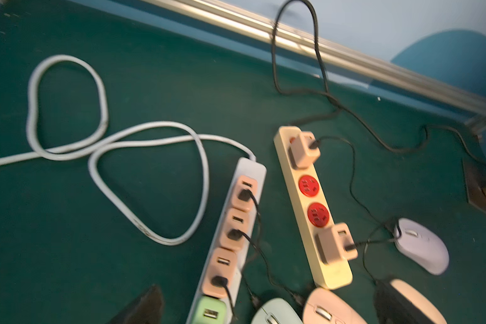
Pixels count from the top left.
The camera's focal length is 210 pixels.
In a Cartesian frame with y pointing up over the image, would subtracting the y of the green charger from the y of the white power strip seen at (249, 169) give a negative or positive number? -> Positive
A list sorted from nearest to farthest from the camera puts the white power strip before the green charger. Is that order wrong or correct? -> Wrong
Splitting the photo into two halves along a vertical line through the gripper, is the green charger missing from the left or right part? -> Right
